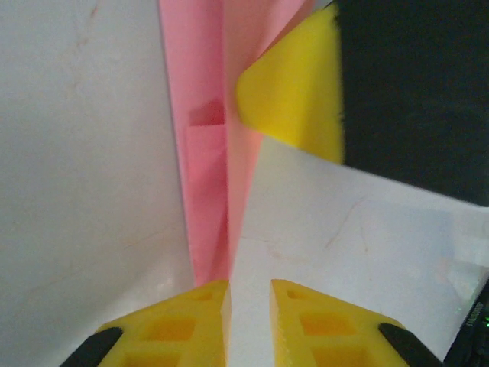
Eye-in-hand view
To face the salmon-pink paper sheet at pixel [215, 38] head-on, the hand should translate 13 millimetres left and 72 millimetres up.
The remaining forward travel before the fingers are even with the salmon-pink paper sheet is 53 millimetres.
